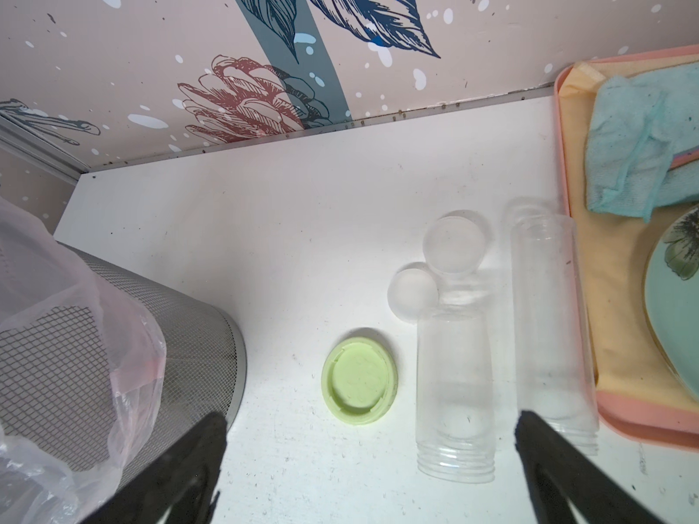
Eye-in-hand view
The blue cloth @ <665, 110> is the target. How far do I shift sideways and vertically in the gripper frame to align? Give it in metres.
To line the gripper up with the blue cloth @ <665, 110> in its own frame, it should move 0.303 metres to the right and 0.081 metres up.

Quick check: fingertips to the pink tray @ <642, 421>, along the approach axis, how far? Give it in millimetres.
The approach depth from the fingertips to the pink tray @ <642, 421> is about 98 millimetres.

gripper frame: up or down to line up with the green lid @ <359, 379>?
For pointing at the green lid @ <359, 379>, the required vertical shift in the gripper frame is down.

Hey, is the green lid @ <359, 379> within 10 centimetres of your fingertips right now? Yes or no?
no

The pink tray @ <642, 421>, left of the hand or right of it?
To center on the pink tray @ <642, 421>, the arm must translate right.

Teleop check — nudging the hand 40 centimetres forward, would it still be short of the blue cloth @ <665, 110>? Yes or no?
no

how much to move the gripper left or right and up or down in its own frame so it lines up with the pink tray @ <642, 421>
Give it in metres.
The alignment correction needed for the pink tray @ <642, 421> in the gripper's own frame is 0.222 metres to the right and 0.129 metres down.

